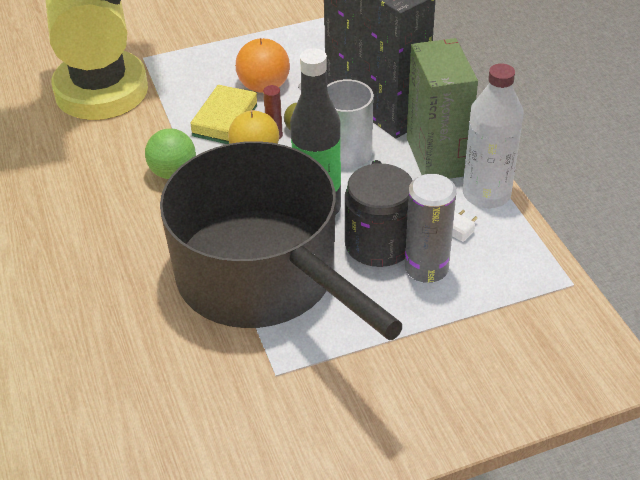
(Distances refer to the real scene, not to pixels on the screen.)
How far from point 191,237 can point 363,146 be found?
0.853 ft

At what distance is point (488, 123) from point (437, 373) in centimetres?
30.7

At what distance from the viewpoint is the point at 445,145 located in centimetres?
130.6

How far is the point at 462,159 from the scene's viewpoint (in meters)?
1.329

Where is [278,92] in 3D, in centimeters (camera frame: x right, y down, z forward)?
(-5.5, -19.7, 136.1)

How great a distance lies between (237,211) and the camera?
130.3cm

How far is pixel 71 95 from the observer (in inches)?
56.79

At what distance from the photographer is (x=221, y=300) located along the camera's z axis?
114.8cm

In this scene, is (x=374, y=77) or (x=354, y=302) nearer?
(x=354, y=302)

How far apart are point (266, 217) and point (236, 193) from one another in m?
0.050

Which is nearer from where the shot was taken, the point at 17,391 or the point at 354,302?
the point at 354,302

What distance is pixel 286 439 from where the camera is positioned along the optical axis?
42.20 inches

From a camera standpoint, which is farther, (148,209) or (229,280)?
(148,209)

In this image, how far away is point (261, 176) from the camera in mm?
1267

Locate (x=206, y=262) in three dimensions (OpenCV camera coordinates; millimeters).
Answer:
(-123, 24, 1107)

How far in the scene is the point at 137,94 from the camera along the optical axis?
1.465 metres

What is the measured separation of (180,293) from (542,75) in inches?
78.74
